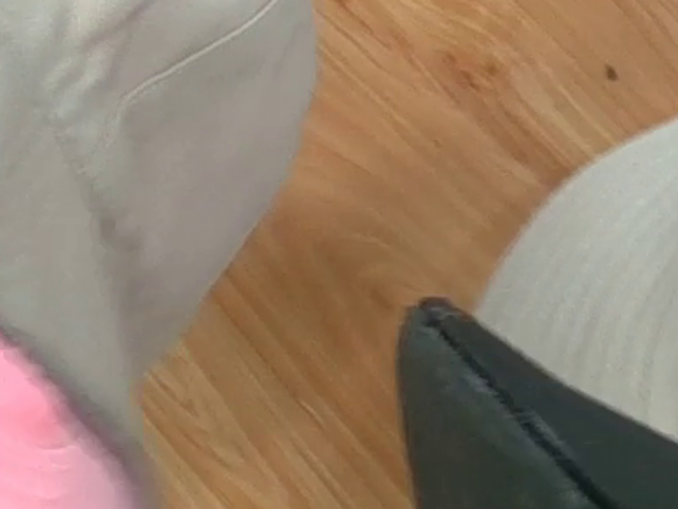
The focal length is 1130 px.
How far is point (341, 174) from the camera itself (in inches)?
20.06

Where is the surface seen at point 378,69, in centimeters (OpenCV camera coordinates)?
(1.6, -8.6, 52.4)

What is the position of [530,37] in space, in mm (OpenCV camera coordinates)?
(85, -99, 523)

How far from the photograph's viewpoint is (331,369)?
483 mm

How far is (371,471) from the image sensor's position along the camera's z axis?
470 millimetres

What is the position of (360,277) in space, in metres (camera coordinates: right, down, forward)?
(0.007, 0.009, 0.495)

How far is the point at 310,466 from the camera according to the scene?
471 millimetres

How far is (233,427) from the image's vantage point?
47.8 cm

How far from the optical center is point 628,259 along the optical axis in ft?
1.045

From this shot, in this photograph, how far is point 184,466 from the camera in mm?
475

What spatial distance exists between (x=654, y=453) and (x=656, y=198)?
235 mm

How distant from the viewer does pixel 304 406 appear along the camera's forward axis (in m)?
0.479

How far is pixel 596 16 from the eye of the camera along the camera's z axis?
0.524m
